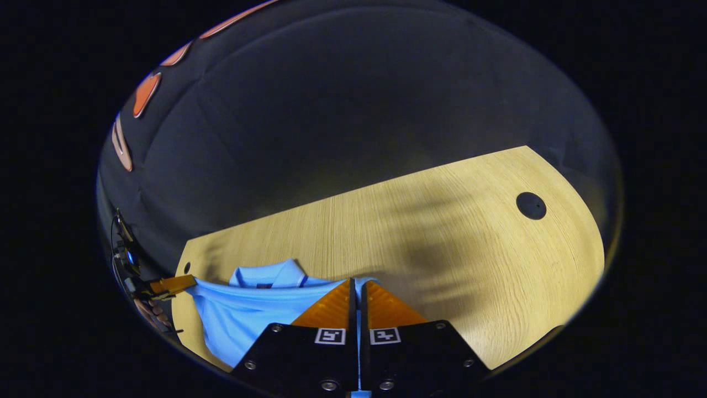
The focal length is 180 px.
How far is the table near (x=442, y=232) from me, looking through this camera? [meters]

0.189 meters

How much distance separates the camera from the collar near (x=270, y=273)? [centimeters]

22.7 centimeters

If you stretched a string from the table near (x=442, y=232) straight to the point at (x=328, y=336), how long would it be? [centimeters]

17.6 centimeters

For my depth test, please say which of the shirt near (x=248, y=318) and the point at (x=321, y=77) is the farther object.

the shirt near (x=248, y=318)

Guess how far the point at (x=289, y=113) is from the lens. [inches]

6.7 inches

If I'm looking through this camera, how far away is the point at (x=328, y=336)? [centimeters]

6.0 centimeters

